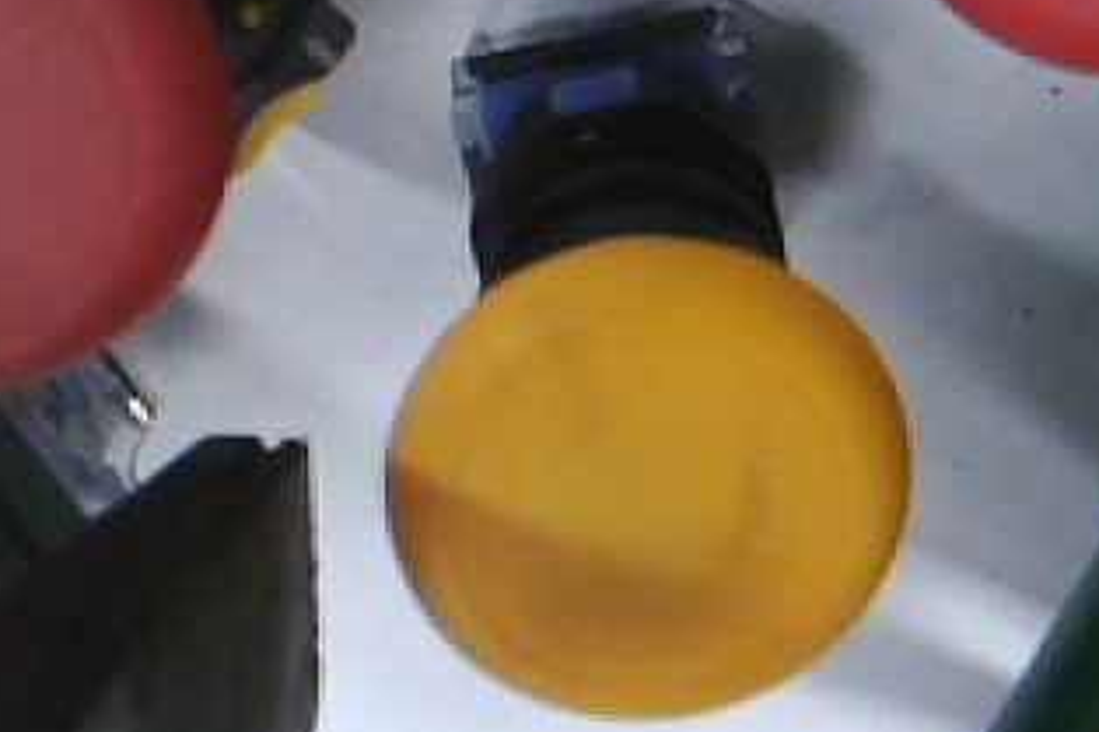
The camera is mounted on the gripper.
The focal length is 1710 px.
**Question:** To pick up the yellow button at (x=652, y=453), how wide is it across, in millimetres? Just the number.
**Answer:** 38

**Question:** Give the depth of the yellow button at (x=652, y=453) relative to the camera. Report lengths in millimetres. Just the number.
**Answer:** 122

